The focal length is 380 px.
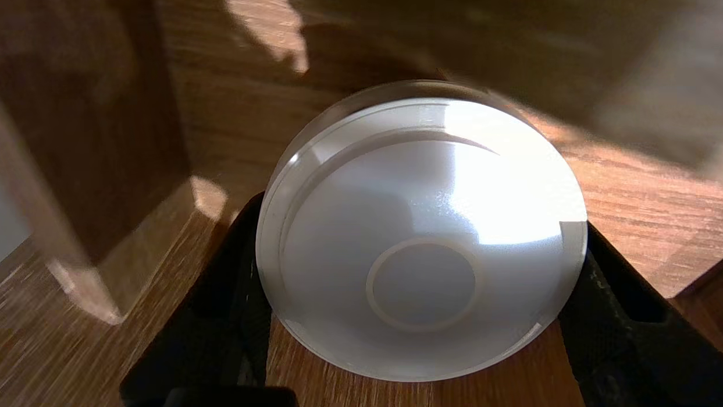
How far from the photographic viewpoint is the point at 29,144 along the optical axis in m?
0.089

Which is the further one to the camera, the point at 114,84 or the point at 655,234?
the point at 655,234

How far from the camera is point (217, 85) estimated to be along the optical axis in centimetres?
14.6

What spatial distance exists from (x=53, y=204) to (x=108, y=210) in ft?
0.074

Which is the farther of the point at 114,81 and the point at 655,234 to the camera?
the point at 655,234

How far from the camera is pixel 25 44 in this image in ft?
0.271

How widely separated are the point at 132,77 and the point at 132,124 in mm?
15

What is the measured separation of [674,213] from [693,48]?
74 millimetres

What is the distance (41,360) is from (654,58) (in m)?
0.219

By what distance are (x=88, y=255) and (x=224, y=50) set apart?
3.27 inches

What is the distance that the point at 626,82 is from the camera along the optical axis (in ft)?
0.415

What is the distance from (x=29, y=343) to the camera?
4.59 inches

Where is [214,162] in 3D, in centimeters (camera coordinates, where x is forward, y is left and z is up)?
(16.9, 6.6, 1.8)

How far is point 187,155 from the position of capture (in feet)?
0.545

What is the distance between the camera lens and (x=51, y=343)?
0.121m

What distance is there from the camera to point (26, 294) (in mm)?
121

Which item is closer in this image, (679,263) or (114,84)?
(114,84)

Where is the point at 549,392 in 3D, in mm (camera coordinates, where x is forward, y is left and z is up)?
(174, -88, -89)

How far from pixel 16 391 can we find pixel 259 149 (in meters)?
0.111

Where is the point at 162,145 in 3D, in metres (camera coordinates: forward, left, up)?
(0.146, 0.078, 0.023)

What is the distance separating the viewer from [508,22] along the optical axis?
4.72 inches
